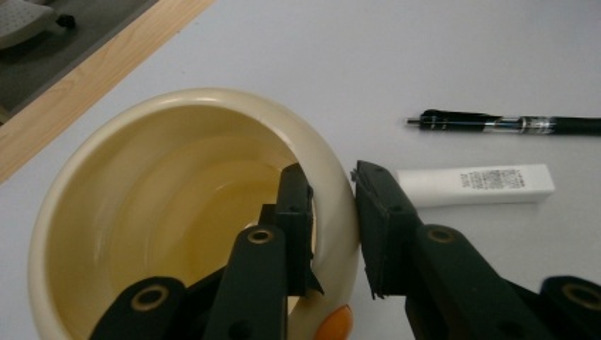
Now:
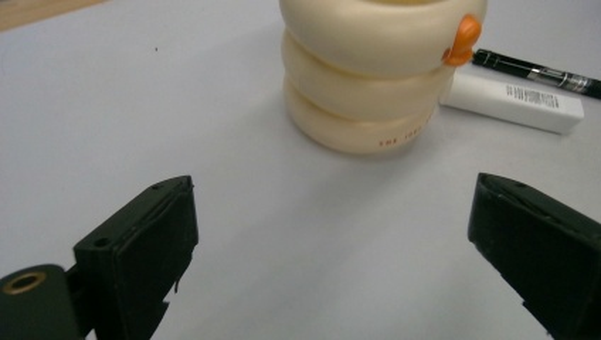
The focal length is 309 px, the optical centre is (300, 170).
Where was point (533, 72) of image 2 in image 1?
[488, 126]
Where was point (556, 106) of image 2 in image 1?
[521, 185]
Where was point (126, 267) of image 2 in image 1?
on the gripper
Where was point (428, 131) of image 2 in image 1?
hidden
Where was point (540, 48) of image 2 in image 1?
[490, 80]
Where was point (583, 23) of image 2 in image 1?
[528, 27]
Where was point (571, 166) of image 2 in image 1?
[556, 244]
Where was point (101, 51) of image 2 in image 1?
[24, 246]
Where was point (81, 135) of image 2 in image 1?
out of view
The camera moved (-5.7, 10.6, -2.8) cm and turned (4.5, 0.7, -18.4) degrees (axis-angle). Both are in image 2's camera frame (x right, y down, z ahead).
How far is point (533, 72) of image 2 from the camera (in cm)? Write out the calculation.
Same point in image 1: (488, 126)
Lens distortion: small
Corrected for the turn = (488, 126) rotated by (-4.5, -0.7, 18.4) degrees = (483, 211)
Shift in y = 211 - 72 = 139 px
Pixels from centre = 211 - 170 = 41 px
Depth = (focal length * move down - pixels from centre * move ahead) / shift = (309 * 10.6 - 41 * (-2.8)) / 139 = (3275.4 - (-114.8)) / 139 = 3390.2 / 139 = 24.4 cm
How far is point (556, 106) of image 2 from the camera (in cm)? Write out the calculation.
Same point in image 1: (521, 185)
Lens distortion: small
Corrected for the turn = (521, 185) rotated by (-4.5, -0.7, 18.4) degrees = (499, 278)
Shift in y = 278 - 106 = 172 px
Pixels from centre = 278 - 170 = 108 px
Depth = (focal length * move down - pixels from centre * move ahead) / shift = (309 * 10.6 - 108 * (-2.8)) / 172 = (3275.4 - (-302.4)) / 172 = 3577.8 / 172 = 20.8 cm
